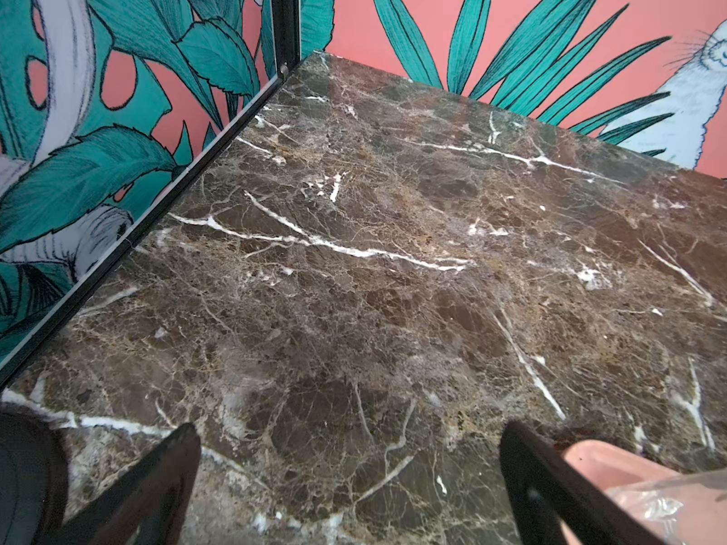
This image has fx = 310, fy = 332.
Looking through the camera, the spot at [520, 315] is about 28.2 cm away.
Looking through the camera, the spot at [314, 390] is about 22.3 cm away.
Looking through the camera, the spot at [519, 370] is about 25.6 cm away.
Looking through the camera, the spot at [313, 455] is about 20.3 cm away.
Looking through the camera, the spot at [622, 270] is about 32.7 cm away.
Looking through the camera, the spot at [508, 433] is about 9.7 cm away.
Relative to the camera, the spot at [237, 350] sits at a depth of 22.7 cm.
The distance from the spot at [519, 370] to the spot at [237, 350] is 22.2 cm.
